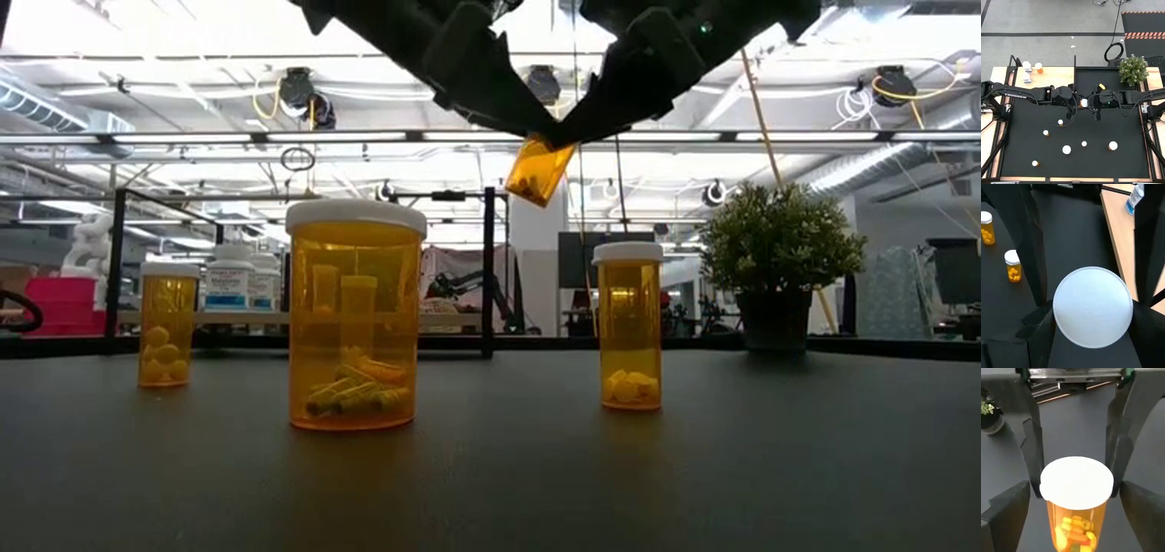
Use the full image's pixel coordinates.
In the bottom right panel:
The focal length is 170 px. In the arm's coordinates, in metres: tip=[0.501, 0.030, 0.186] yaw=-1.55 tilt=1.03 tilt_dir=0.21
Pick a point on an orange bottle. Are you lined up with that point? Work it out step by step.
Orange bottle: pixel (1076, 506)
Spot straight below the gripper: (1074, 490)
Gap right in the image: about 0.004 m
Gap up in the image: about -0.018 m
Image right, in the arm's axes = (cos(yaw), sin(yaw)) = (cos(-1.55), sin(-1.55)) = (0.021, -1.000)
Image up, in the arm's axes = (-sin(yaw), cos(yaw)) = (1.000, 0.021)
Move = gap right * image right + gap up * image up = 0.004 * (0.021, -1.000) + (-0.018) * (1.000, 0.021) = (-0.018, -0.004) m
Target = tip + move = (0.501, 0.030) + (-0.018, -0.004) = (0.483, 0.026) m
Distance to move = sqrt((-0.018)^2 + (-0.004)^2) = 0.018 m
Lined up (within 0.02 m)? 0.018 < 0.02, so yes
